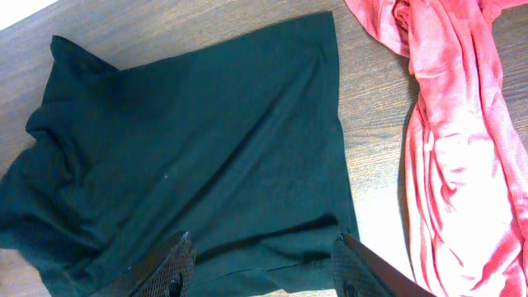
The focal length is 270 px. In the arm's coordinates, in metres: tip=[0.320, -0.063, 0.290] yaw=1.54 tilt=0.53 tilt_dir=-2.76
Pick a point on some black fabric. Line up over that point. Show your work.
Black fabric: pixel (190, 141)
Where the gripper would land: (309, 183)
Gap right in the image ≈ -0.186 m
Gap up in the image ≈ 0.061 m
Image right, in the arm's axes = (cos(yaw), sin(yaw)) = (cos(1.54), sin(1.54)) = (0.031, 1.000)
Image up, in the arm's axes = (-sin(yaw), cos(yaw)) = (-1.000, 0.031)
Move = gap right · image right + gap up · image up = -0.186 · (0.031, 1.000) + 0.061 · (-1.000, 0.031) = (-0.067, -0.184) m
New position = tip + move = (0.320, -0.063) + (-0.067, -0.184) = (0.253, -0.247) m
Length of the move = √((-0.067)² + (-0.184)²) = 0.196 m
Lined up to begin with (within 0.02 m)? 0.196 ≥ 0.02, so no
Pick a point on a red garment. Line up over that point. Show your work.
Red garment: pixel (466, 157)
Where the gripper would land: (309, 183)
Gap right in the image ≈ 0.191 m
Gap up in the image ≈ 0.039 m
Image right, in the arm's axes = (cos(yaw), sin(yaw)) = (cos(1.54), sin(1.54)) = (0.031, 1.000)
Image up, in the arm's axes = (-sin(yaw), cos(yaw)) = (-1.000, 0.031)
Move = gap right · image right + gap up · image up = 0.191 · (0.031, 1.000) + 0.039 · (-1.000, 0.031) = (-0.033, 0.192) m
New position = tip + move = (0.320, -0.063) + (-0.033, 0.192) = (0.287, 0.129) m
Length of the move = √((-0.033)² + 0.192²) = 0.195 m
Lined up to begin with (within 0.02 m)? 0.195 ≥ 0.02, so no
